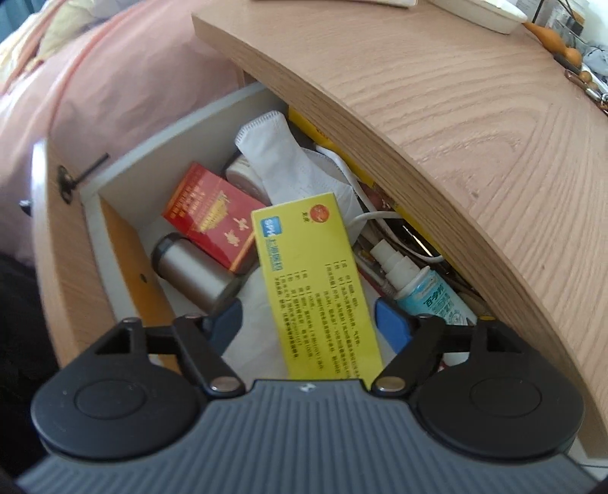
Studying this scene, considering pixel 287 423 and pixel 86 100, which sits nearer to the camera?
pixel 287 423

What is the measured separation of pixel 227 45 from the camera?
15.7 cm

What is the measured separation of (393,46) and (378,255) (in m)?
0.142

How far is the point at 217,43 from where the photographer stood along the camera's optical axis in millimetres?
170

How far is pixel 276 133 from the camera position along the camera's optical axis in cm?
20.8

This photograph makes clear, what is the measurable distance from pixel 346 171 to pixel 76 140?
0.298 metres

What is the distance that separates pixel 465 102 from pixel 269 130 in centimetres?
14.4

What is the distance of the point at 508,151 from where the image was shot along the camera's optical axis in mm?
104

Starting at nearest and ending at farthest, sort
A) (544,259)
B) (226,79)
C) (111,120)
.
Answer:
(544,259), (111,120), (226,79)

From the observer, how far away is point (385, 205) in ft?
0.693

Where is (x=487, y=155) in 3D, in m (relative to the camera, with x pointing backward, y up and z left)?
(-0.101, 0.034, -0.077)

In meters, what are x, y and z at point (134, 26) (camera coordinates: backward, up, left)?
(-0.215, 0.247, 0.205)

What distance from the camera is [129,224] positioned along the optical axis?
9.23 inches

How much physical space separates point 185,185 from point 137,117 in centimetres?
12.6

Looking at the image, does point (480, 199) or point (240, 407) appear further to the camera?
point (480, 199)

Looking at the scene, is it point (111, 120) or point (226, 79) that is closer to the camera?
point (111, 120)

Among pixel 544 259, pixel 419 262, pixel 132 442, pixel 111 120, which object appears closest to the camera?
pixel 132 442

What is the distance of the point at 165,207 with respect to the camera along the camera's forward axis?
0.242 metres

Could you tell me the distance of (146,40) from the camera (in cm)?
22.5

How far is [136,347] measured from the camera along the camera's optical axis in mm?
64

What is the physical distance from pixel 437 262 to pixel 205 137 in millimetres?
216

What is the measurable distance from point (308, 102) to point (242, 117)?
12.8 centimetres

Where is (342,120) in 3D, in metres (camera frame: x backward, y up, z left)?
(-0.116, 0.050, -0.015)
